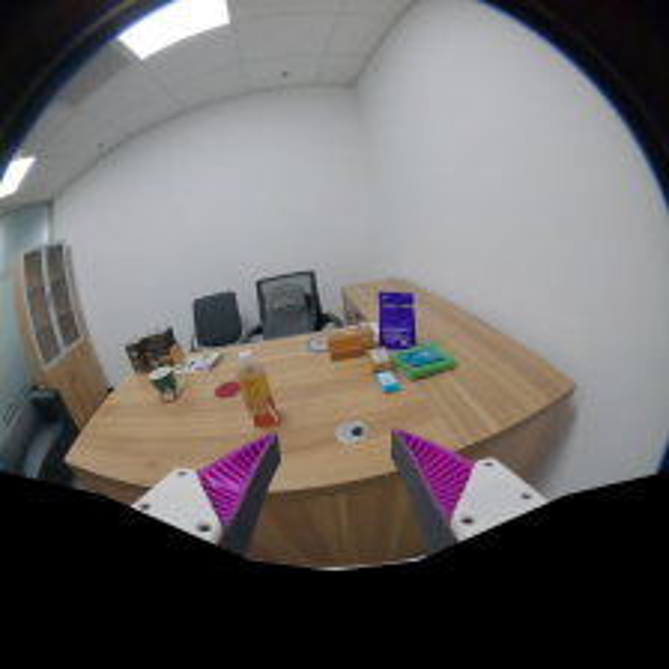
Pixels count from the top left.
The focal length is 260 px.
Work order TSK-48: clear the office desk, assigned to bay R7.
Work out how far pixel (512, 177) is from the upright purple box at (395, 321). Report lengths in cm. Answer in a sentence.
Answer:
Measured in 3D, the distance from pixel (512, 177) to the upright purple box at (395, 321) is 67.1 cm.
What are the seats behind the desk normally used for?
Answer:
They are used for sitting on while working at the desk.
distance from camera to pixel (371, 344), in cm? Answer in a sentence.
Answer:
Relative to the camera, pixel (371, 344) sits at a depth of 85.7 cm.
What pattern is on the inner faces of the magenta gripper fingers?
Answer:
Parallel ridges or stripes
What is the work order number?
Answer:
The work order number is TSK-48.
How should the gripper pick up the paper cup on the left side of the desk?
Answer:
Gently, keeping it upright
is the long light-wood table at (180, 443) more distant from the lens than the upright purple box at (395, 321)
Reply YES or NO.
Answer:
NO
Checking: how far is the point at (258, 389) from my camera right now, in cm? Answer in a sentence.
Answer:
The distance from the camera to the point at (258, 389) is 55.3 cm.
